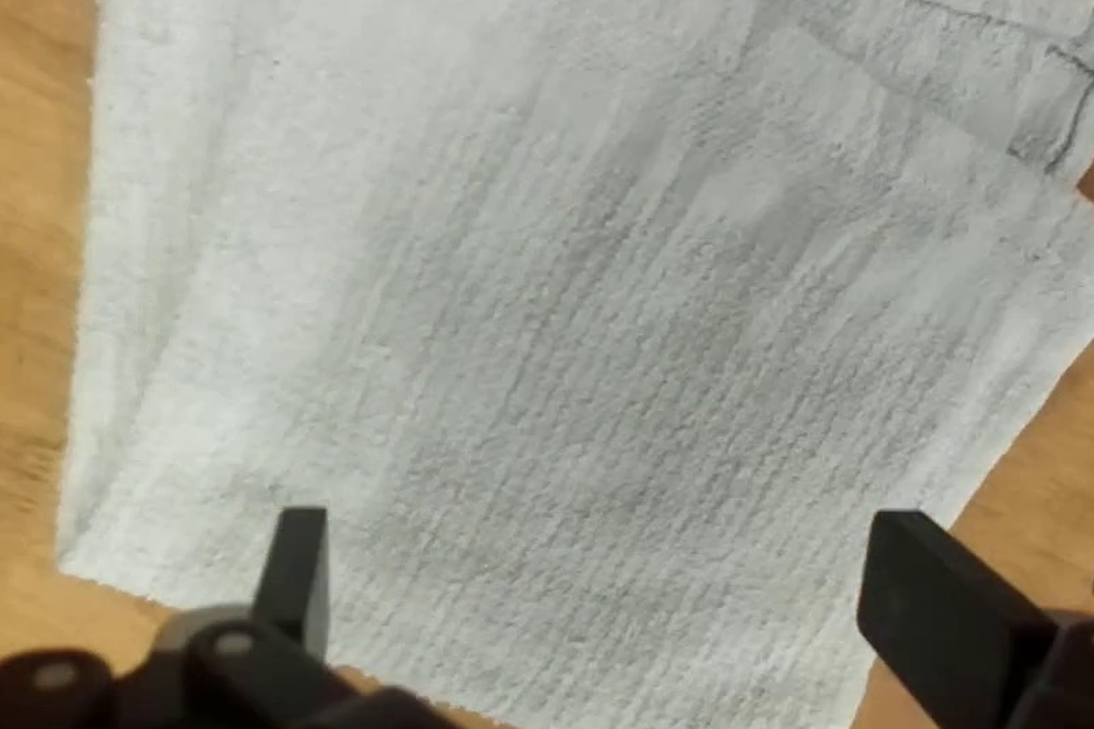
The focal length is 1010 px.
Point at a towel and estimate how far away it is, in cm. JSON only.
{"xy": [542, 305], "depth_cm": 24.5}
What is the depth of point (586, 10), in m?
0.22
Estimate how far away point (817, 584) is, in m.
0.27
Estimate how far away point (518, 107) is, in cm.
22.9
